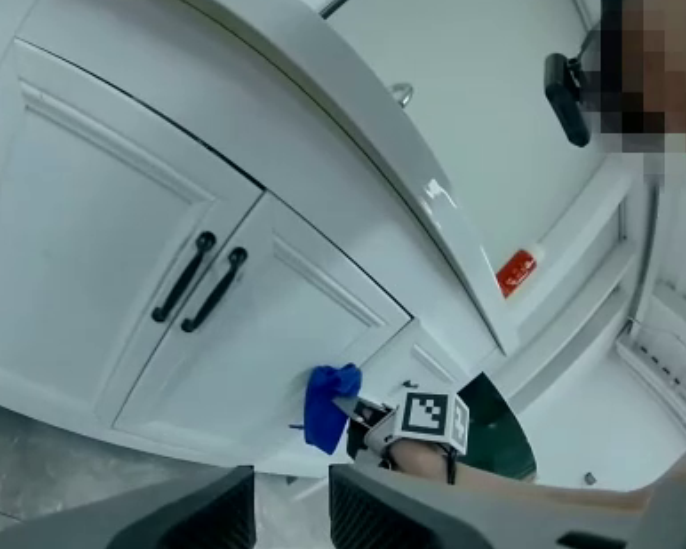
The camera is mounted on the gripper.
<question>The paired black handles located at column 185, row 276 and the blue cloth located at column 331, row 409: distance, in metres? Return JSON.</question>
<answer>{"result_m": 0.290}</answer>
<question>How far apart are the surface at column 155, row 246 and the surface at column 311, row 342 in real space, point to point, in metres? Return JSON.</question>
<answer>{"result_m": 0.239}</answer>
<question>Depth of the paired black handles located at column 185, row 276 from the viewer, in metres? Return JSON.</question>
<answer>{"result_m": 0.241}</answer>
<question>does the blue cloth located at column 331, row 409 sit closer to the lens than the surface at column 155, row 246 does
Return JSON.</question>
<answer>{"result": false}</answer>
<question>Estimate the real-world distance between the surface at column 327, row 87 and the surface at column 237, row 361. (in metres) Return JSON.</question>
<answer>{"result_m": 0.334}</answer>
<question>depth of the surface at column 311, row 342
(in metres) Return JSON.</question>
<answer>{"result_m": 0.374}</answer>
